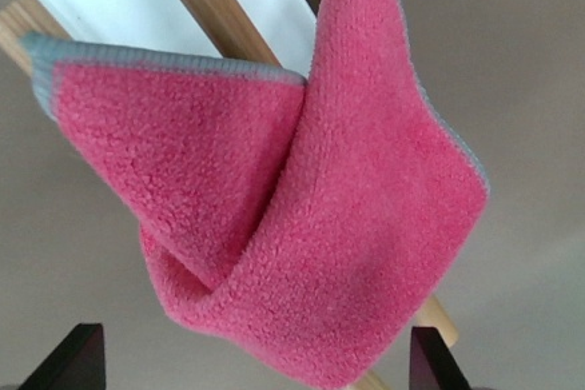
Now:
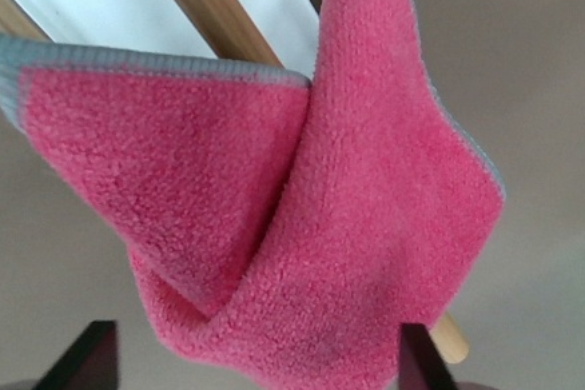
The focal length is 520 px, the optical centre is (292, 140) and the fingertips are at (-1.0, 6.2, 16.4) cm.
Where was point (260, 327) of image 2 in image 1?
[258, 297]
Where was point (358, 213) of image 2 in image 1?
[348, 198]
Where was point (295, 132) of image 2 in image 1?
[291, 125]
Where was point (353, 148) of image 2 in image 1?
[343, 140]
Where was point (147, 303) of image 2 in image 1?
[157, 283]
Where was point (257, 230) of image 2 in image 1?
[256, 211]
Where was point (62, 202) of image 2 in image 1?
[78, 195]
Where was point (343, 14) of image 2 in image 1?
[337, 19]
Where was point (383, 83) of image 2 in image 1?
[372, 82]
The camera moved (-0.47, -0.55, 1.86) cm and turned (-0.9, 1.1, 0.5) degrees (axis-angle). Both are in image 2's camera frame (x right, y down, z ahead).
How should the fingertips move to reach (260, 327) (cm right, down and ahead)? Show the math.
In image 1: (258, 297)
Lens distortion: small
Without the rotation = (258, 297) rotated by (0.9, -1.1, -0.5) degrees = (249, 289)
Disparity in y = 289 − 327 = -38 px
Pixels from centre = 289 − 140 = 149 px
Depth = (focal length × move down − pixels from centre × move ahead) ÷ disparity = (520 × (-0.55) − 149 × 1.86) ÷ (-38) = (-286 − 277.14) ÷ (-38) = -563.14 ÷ (-38) = 14.8 cm
Right of the camera = (x − centre x) × depth ÷ focal length = (260 − 292) × 14.8 ÷ 520 = -0.9 cm
Down from the camera = (y − centre y) × depth ÷ focal length = (327 − 140) × 14.8 ÷ 520 = 5.3 cm
Offset = (right, down, depth) − fingertips = (-0.9, 5.3, 14.8) − (-1.0, 6.2, 16.4) = (0.1, -0.9, -1.6) cm
If I closed now, would that point be between the fingertips? maybe
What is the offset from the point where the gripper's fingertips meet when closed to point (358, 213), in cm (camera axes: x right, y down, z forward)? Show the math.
In image 1: (348, 198)
Lens distortion: small
Without the rotation = (348, 198) rotated by (0.9, -1.1, -0.5) degrees = (338, 189)
Disparity in y = 189 − 213 = -24 px
Pixels from centre = 189 − 140 = 49 px
Depth = (focal length × move down − pixels from centre × move ahead) ÷ disparity = (520 × (-0.55) − 49 × 1.86) ÷ (-24) = (-286 − 91.14) ÷ (-24) = -377.14 ÷ (-24) = 15.7 cm
Right of the camera = (x − centre x) × depth ÷ focal length = (358 − 292) × 15.7 ÷ 520 = 2.0 cm
Down from the camera = (y − centre y) × depth ÷ focal length = (213 − 140) × 15.7 ÷ 520 = 2.2 cm
Offset = (right, down, depth) − fingertips = (2.0, 2.2, 15.7) − (-1.0, 6.2, 16.4) = (3.0, -4.0, -0.7) cm
If I closed now, would that point be between the fingertips? no
